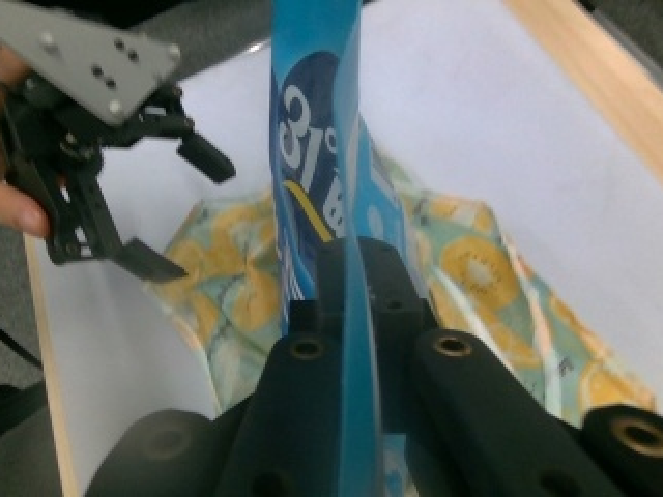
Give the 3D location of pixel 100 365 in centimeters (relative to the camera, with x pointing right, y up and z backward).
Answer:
(-18.8, -9.5, -35.6)

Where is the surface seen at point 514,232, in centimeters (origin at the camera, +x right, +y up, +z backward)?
(14.3, 1.2, -35.8)

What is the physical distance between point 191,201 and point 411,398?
358mm

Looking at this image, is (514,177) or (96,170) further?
(514,177)

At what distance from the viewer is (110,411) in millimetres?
343

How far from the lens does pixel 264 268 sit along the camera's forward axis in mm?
271

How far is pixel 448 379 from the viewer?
65 mm

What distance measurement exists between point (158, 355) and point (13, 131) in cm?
19.8

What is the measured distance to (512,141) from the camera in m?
0.388

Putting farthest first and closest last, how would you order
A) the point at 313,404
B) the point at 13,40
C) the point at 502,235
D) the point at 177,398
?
the point at 177,398 > the point at 502,235 > the point at 13,40 > the point at 313,404

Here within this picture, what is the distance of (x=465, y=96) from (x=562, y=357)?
10.35 inches

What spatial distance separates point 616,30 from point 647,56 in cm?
10.9

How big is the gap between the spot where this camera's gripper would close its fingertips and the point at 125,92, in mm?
166

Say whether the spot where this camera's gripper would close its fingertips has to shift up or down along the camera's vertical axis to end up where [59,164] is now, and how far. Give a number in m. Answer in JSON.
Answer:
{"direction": "up", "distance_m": 0.051}

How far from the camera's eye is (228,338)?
0.863ft

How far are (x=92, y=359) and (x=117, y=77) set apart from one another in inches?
9.70

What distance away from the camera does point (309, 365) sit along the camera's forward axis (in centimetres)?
6.9

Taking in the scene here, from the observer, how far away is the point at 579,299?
13.17 inches

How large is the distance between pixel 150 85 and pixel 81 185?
0.220 ft

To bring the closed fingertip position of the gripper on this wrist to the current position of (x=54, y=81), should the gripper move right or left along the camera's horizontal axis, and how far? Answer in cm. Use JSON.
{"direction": "left", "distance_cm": 12.7}

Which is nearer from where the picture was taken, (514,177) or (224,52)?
(514,177)

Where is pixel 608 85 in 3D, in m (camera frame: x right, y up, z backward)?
(0.242, 0.143, -0.403)

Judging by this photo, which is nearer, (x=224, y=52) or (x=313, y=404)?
(x=313, y=404)

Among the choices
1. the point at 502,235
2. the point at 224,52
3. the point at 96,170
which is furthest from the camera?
the point at 224,52

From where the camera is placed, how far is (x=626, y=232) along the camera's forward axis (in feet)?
1.143

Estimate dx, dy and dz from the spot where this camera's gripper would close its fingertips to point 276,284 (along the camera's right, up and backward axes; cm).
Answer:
(-3.7, -1.5, -15.4)

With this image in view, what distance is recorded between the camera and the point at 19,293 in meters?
1.150
